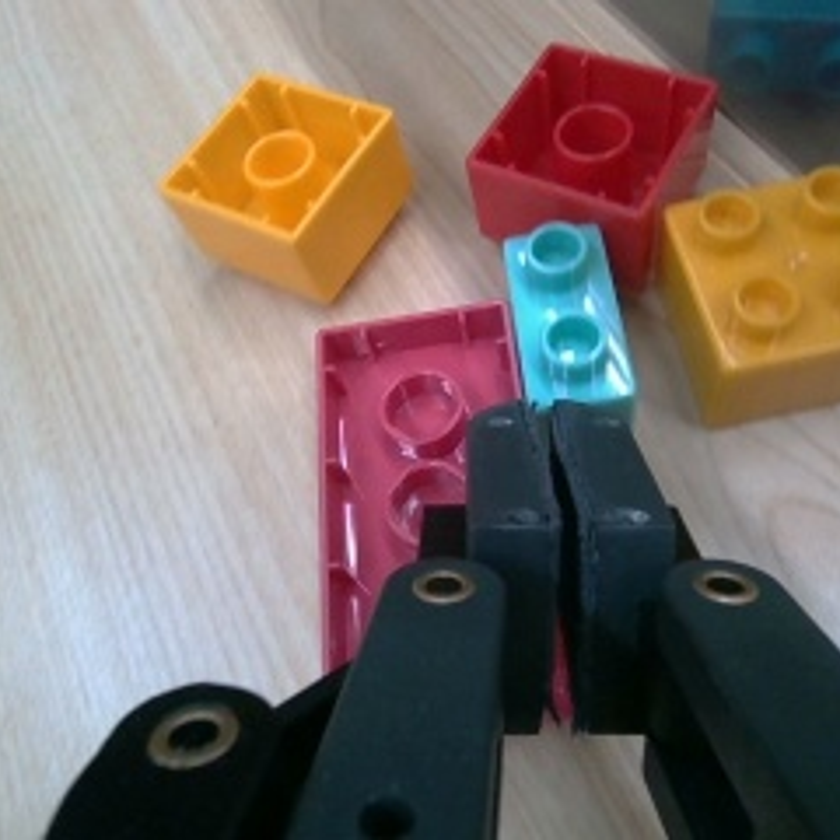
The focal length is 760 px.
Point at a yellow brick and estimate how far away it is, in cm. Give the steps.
Pixel: (796, 288)
Edge pixels: (775, 185), (825, 403)
Span in pixels = √((825 − 775)² + (403 − 185)²) = 224 px
Real span ≈ 3.4 cm
Distance from the camera = focal length × real span / span in pixels = 760 × 3.4 / 224 = 11.5 cm
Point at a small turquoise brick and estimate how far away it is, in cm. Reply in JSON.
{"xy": [572, 323], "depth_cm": 10.4}
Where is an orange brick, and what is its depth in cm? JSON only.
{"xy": [285, 180], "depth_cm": 13.0}
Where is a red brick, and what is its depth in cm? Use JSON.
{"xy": [596, 148], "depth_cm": 13.0}
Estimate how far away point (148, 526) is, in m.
0.128
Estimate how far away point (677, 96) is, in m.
0.126
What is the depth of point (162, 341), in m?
0.146
